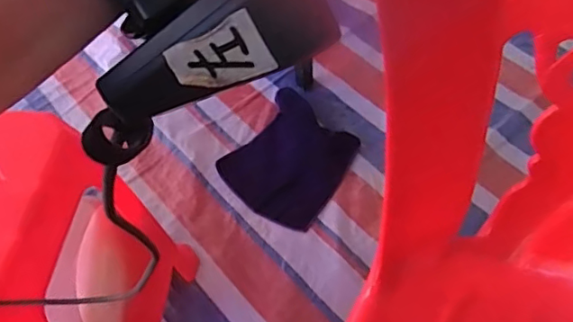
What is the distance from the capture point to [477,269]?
1.304 feet

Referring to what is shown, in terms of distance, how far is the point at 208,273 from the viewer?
1.038m

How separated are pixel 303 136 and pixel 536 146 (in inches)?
24.22

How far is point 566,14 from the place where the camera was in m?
0.511

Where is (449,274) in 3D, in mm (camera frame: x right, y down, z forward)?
(117, 82, 398)

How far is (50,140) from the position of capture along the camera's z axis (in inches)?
25.72

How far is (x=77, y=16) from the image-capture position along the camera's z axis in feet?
0.528

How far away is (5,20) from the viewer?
0.145 m

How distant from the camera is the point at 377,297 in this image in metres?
0.393

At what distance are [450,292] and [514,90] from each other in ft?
3.217

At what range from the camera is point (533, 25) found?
0.518m

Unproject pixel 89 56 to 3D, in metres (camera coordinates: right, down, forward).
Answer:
(-0.489, -0.261, 1.379)

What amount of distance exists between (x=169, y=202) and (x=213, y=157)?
0.456ft

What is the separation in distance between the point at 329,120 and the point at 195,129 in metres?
0.307

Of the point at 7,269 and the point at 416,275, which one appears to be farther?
the point at 7,269

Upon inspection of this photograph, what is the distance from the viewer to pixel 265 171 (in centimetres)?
116.3

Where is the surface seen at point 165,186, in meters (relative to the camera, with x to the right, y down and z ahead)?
(-0.256, 0.054, 1.172)

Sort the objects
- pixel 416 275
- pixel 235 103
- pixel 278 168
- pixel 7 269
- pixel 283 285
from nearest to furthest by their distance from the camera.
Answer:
1. pixel 416 275
2. pixel 7 269
3. pixel 283 285
4. pixel 278 168
5. pixel 235 103

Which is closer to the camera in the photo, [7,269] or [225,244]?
[7,269]

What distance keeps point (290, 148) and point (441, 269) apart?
79.4cm

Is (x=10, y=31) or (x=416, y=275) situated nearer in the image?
(x=10, y=31)

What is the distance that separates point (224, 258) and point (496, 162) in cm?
58.3

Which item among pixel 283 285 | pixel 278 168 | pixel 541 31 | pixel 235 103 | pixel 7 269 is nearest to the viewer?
pixel 541 31
